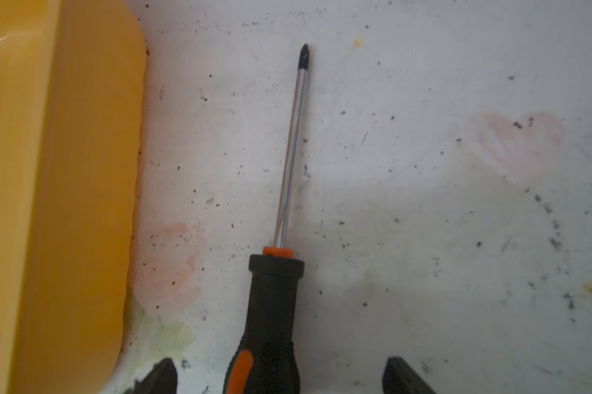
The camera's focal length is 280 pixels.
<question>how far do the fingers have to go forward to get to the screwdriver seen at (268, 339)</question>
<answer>15 millimeters.</answer>
